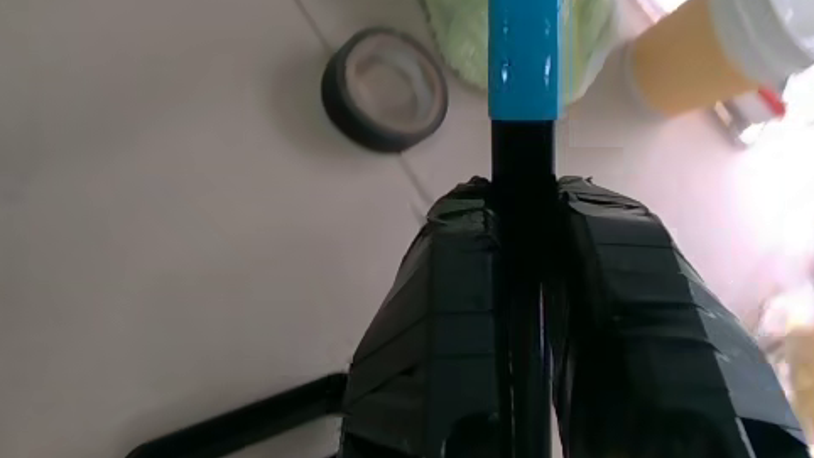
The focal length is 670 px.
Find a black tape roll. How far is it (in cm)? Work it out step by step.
Position in the image: (387, 120)
Endpoints: (341, 48), (428, 135)
Size in the image = √((428 − 341)² + (135 − 48)²) = 123 px
Real size ≈ 5.0 cm
Distance = focal length × real size ÷ size in the image = 670 × 5.0 ÷ 123 = 27.2 cm
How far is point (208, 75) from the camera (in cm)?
25.1
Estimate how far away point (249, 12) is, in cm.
27.1
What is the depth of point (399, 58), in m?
0.288
